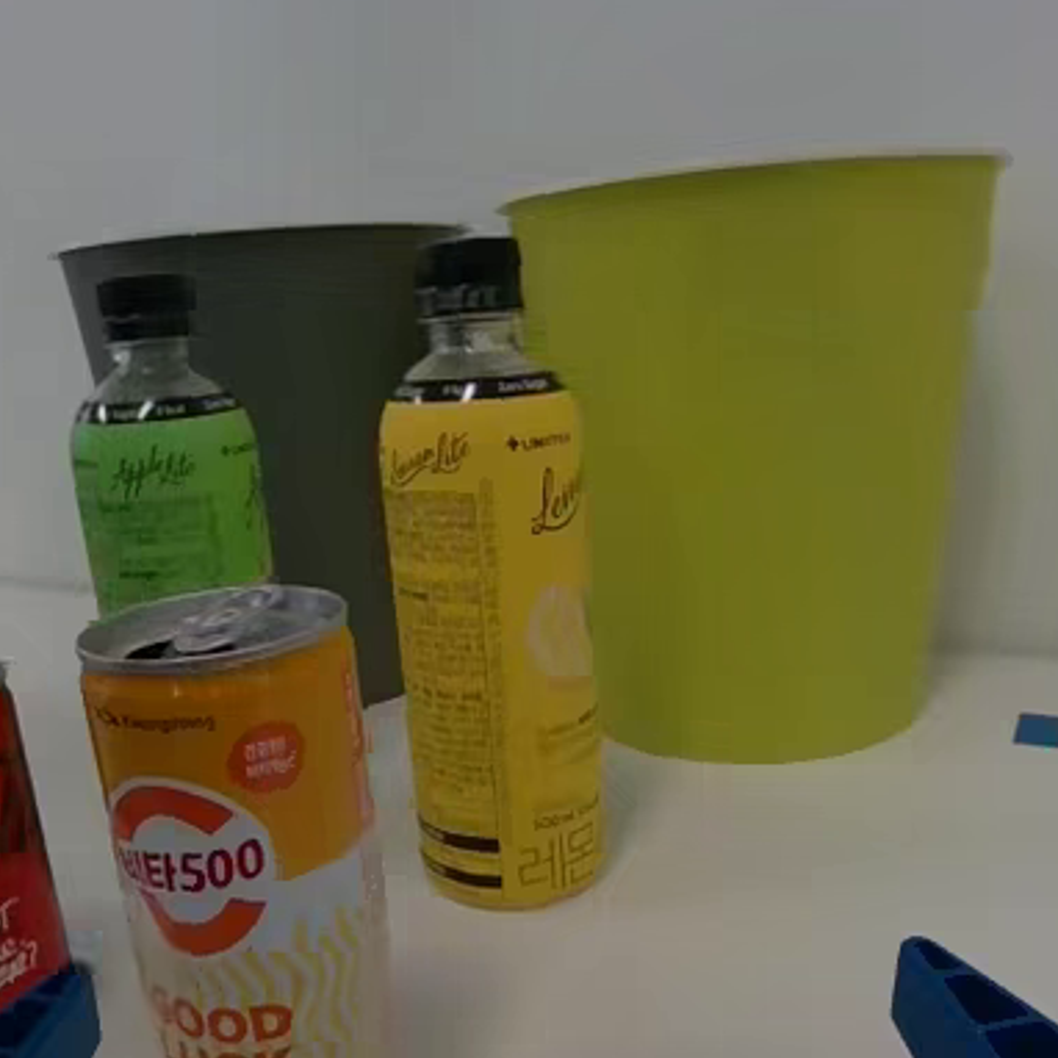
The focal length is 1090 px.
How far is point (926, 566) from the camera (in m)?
0.456
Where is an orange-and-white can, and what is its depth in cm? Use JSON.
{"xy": [231, 765], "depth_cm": 19.5}
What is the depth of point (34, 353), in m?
0.798
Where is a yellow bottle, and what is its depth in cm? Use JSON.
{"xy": [480, 472], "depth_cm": 31.0}
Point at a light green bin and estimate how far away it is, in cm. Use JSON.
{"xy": [771, 416], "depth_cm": 40.3}
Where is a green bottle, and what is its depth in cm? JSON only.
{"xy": [167, 477], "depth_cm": 36.0}
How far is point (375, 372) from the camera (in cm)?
50.2
